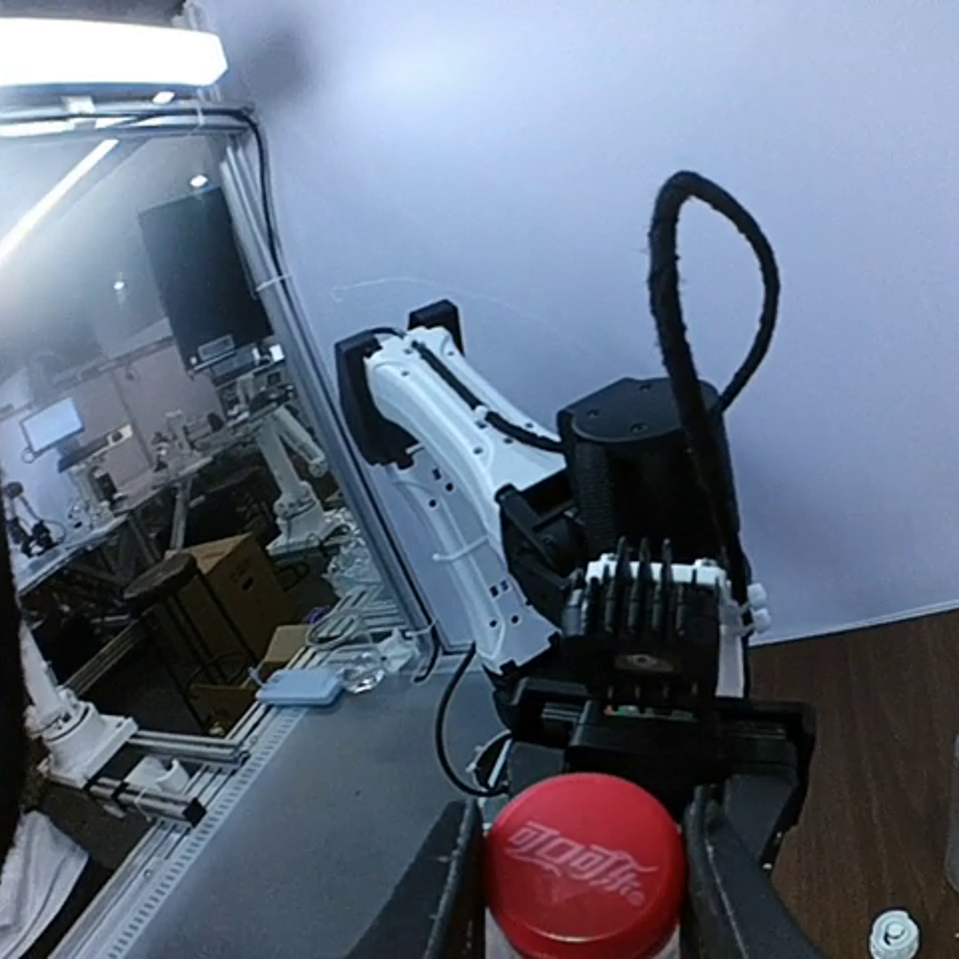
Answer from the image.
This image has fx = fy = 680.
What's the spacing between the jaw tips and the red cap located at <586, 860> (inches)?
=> 0.3 inches
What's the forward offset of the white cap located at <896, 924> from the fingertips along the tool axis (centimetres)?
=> 13.0 centimetres
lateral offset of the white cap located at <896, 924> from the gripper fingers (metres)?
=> 0.207 metres to the right
